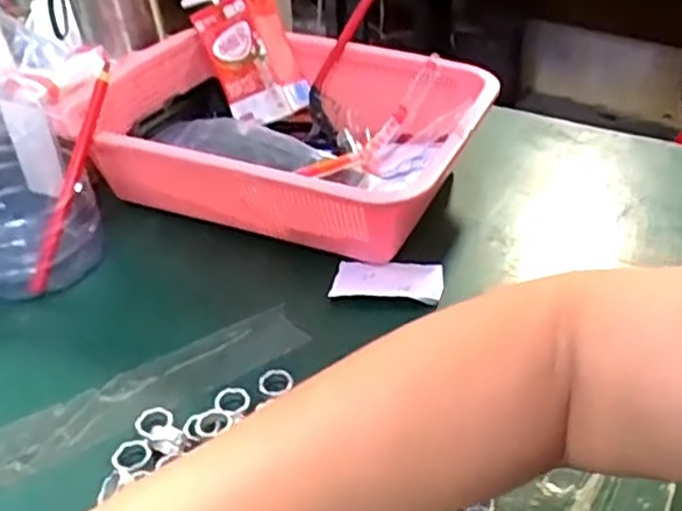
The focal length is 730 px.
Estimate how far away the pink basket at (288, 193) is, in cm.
60.4
